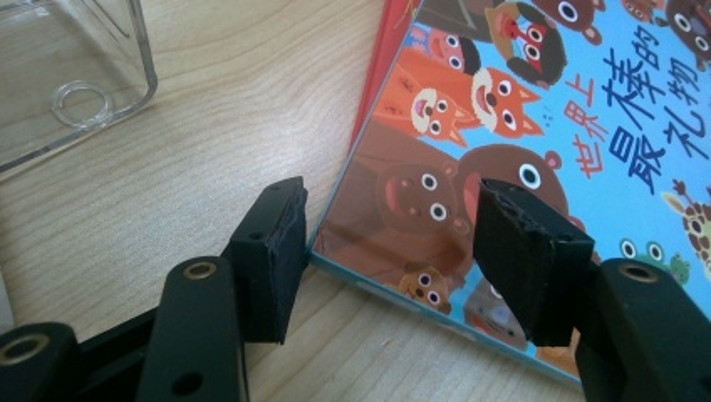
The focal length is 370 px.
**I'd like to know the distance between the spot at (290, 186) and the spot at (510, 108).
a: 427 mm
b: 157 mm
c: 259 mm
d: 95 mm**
d

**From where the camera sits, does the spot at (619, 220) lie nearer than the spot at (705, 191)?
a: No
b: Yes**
b

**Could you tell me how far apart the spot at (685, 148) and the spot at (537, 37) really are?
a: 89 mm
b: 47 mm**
a

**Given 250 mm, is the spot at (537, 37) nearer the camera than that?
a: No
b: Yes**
b

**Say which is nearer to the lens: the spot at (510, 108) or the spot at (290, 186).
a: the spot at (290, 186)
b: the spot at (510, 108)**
a

